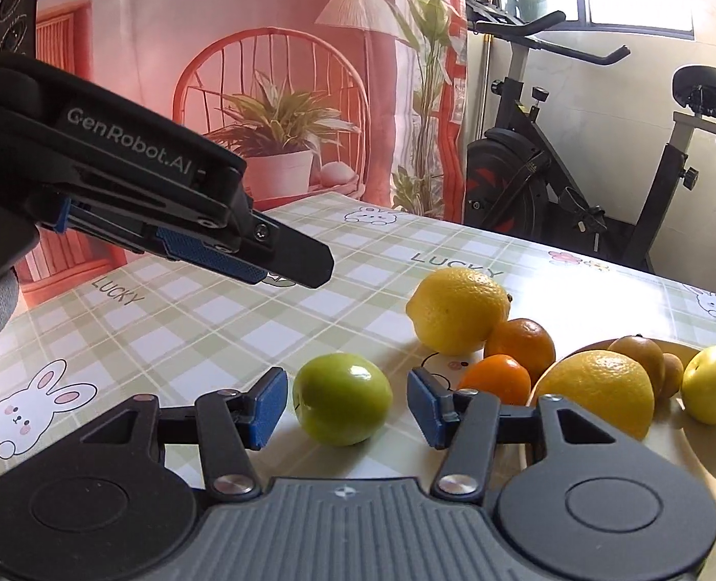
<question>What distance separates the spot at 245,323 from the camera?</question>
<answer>Close to 27.0 centimeters.</answer>
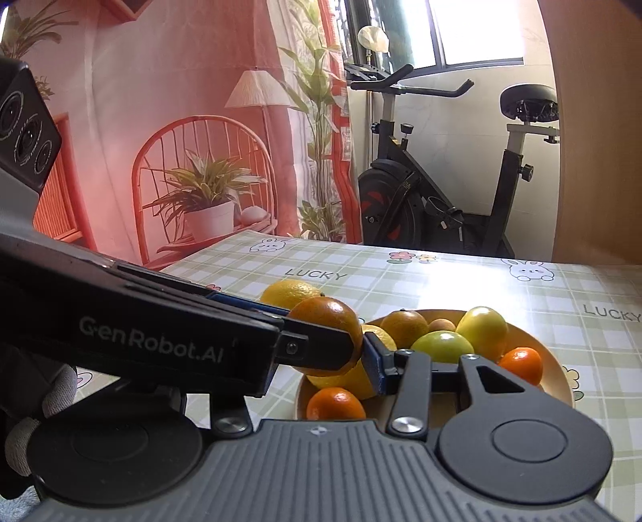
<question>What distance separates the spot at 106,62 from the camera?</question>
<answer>Close to 44.0 centimeters.</answer>
